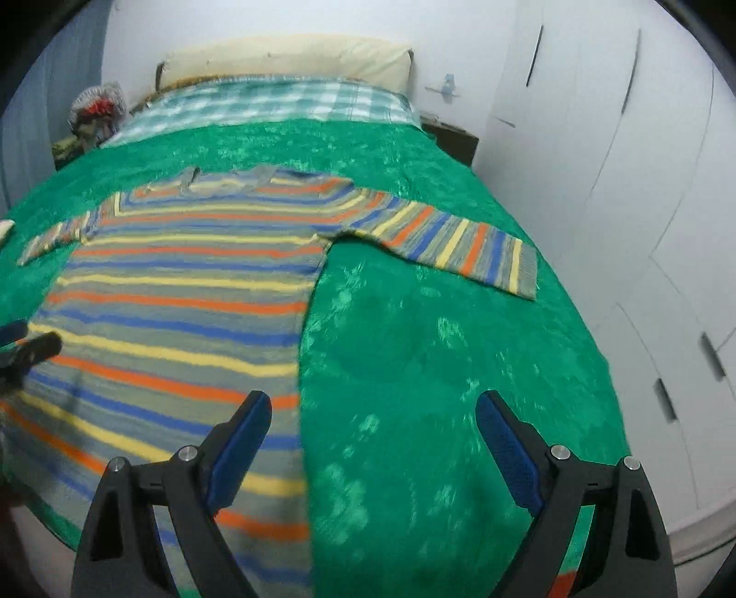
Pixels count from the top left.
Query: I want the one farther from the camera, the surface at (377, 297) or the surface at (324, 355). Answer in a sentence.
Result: Of the two, the surface at (377, 297) and the surface at (324, 355), the farther is the surface at (377, 297).
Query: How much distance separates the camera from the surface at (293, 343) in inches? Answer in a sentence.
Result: The depth of the surface at (293, 343) is 8 inches.
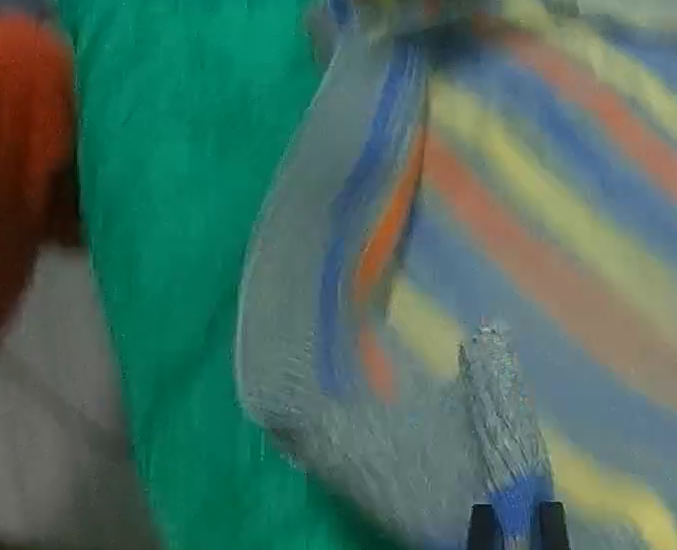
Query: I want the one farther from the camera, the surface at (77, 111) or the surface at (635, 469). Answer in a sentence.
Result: Of the two, the surface at (77, 111) and the surface at (635, 469), the farther is the surface at (77, 111).
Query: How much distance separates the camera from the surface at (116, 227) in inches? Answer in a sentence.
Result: The depth of the surface at (116, 227) is 12 inches.
